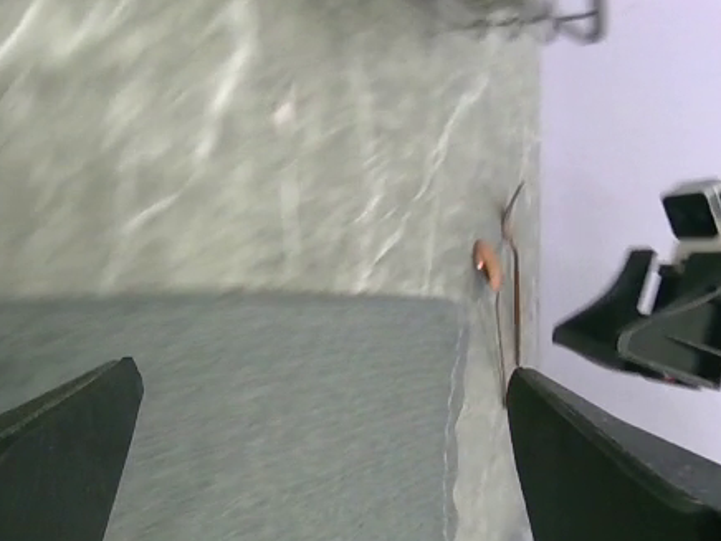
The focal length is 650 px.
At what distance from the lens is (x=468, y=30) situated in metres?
0.596

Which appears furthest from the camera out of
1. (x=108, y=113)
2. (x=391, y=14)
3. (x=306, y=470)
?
(x=391, y=14)

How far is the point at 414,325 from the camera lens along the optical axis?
481mm

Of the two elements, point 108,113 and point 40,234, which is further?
point 108,113

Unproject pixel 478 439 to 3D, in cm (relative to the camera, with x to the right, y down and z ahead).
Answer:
(11.5, 16.5, 62.6)

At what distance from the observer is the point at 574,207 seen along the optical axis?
89.2 centimetres

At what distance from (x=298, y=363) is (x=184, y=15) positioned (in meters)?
0.175

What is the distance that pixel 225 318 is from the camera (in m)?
0.290

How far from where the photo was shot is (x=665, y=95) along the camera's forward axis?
835mm

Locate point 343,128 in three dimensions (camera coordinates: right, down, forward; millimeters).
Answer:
(-11, -84, 390)

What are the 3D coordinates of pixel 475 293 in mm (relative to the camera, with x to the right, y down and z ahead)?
(108, 22, 613)

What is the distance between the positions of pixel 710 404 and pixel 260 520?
0.719 metres

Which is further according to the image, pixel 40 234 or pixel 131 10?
pixel 131 10

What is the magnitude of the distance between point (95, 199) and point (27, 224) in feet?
0.095

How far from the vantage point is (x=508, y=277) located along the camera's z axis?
0.722 meters

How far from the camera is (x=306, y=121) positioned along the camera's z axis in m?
0.354

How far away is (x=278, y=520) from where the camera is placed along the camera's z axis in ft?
1.062

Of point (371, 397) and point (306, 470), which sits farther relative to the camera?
point (371, 397)

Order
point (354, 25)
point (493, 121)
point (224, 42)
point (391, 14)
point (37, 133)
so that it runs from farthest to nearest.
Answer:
point (493, 121), point (391, 14), point (354, 25), point (224, 42), point (37, 133)

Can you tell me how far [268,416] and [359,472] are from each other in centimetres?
11.1

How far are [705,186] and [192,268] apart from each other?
0.395 meters

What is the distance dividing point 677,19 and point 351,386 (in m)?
0.702

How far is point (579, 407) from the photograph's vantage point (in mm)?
113
